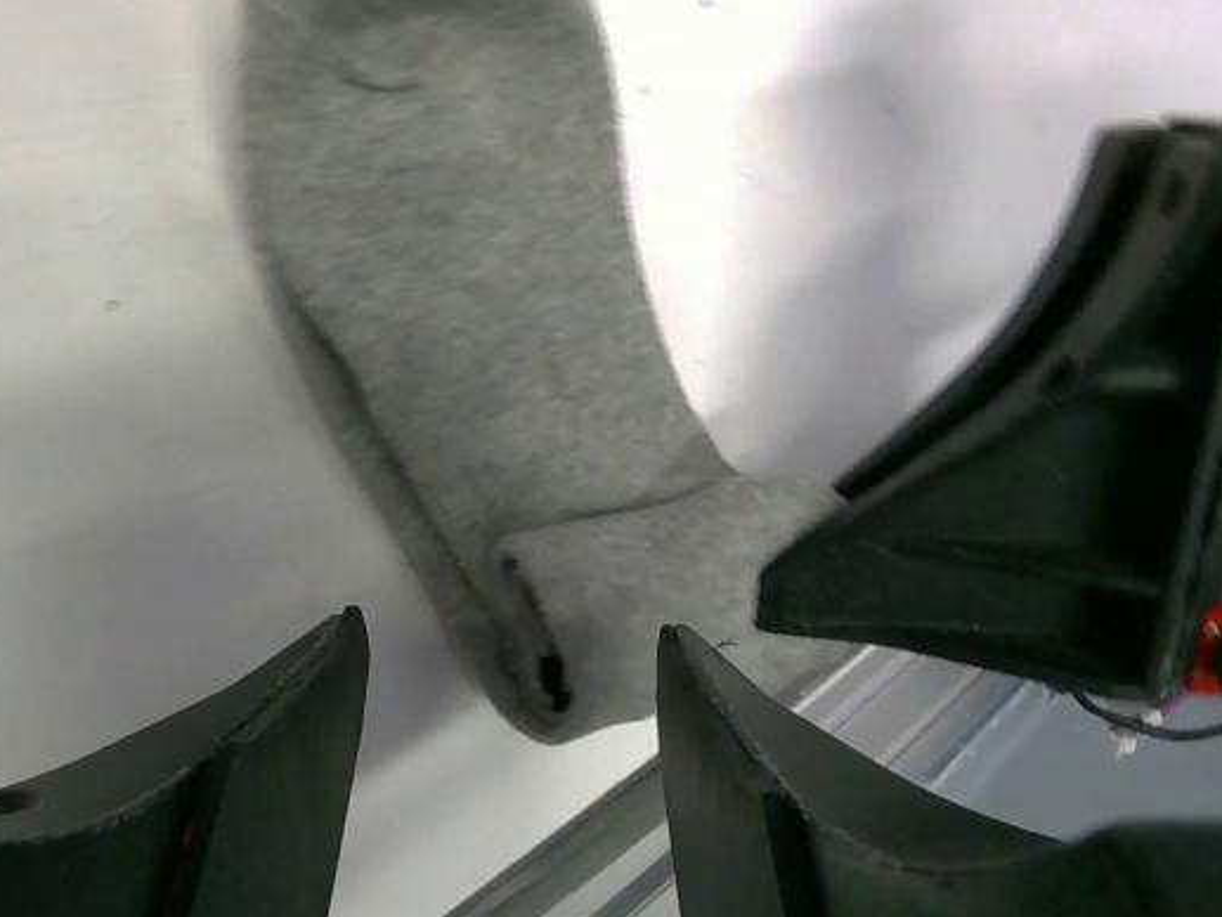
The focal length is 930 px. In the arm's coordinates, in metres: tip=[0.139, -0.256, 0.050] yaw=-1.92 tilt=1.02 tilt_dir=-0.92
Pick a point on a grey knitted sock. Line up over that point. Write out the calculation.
Grey knitted sock: pixel (433, 140)
Spot straight below the gripper: (377, 606)
Gap right in the picture ≈ 0.008 m
Gap up in the picture ≈ 0.088 m
Picture right, in the arm's axes = (cos(yaw), sin(yaw)) = (cos(-1.92), sin(-1.92)) = (-0.342, -0.940)
Picture up, in the arm's axes = (-sin(yaw), cos(yaw)) = (0.940, -0.342)
Move = gap right × picture right + gap up × picture up = 0.008 × (-0.342, -0.940) + 0.088 × (0.940, -0.342) = (0.080, -0.038) m
Goal = tip + move = (0.139, -0.256) + (0.080, -0.038) = (0.219, -0.294) m
Distance to move = √(0.080² + (-0.038)²) = 0.089 m
Already lined up (within 0.02 m)? 0.089 ≥ 0.02, so no
